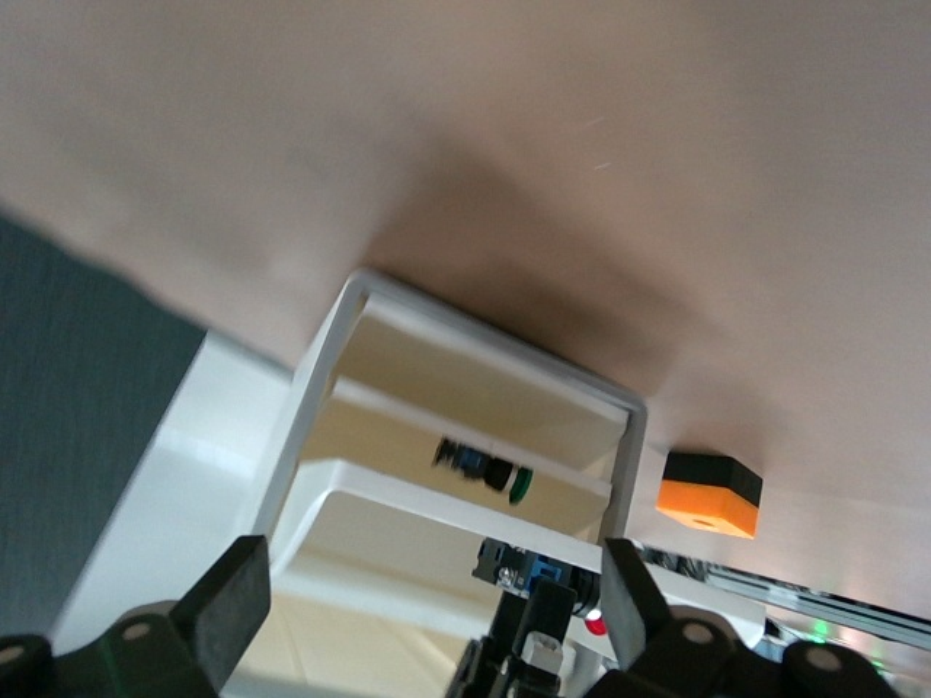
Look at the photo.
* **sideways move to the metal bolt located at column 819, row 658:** right: 71 millimetres
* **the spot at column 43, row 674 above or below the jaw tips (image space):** below
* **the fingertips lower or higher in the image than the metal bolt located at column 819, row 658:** higher
